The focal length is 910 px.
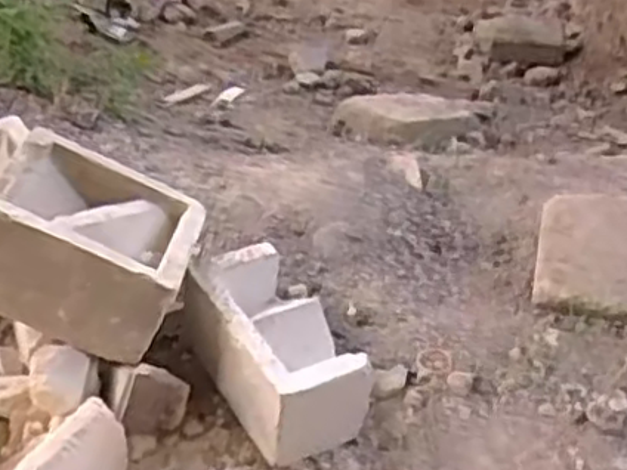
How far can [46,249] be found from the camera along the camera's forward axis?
80.7 centimetres

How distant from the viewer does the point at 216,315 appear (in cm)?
85.9

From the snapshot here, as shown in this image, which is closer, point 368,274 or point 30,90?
point 368,274

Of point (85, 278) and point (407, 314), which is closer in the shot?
point (85, 278)

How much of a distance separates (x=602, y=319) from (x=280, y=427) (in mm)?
381

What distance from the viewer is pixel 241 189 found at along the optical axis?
115.1 cm

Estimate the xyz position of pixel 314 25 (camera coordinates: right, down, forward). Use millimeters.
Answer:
(2, -471, 2041)

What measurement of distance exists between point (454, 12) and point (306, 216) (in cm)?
125.6

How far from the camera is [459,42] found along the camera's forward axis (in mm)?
2046

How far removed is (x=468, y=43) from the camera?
201.7 centimetres

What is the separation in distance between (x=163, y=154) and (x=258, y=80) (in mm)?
656

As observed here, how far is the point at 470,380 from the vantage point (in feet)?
2.99

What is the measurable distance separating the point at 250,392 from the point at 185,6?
4.596 ft

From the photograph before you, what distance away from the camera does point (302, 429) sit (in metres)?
0.83

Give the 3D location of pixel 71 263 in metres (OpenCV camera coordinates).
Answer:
(-0.213, 0.025, 0.813)

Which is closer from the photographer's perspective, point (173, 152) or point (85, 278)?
point (85, 278)

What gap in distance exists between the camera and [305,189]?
1.16 metres

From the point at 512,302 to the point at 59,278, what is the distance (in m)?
0.48

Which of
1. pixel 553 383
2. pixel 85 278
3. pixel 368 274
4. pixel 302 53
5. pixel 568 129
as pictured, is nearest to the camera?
pixel 85 278

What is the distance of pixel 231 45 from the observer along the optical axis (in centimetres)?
197.8

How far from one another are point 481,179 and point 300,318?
49.9cm

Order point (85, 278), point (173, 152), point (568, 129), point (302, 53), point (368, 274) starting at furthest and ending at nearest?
1. point (302, 53)
2. point (568, 129)
3. point (173, 152)
4. point (368, 274)
5. point (85, 278)

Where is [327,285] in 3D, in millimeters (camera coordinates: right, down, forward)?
(16, 57, 1022)
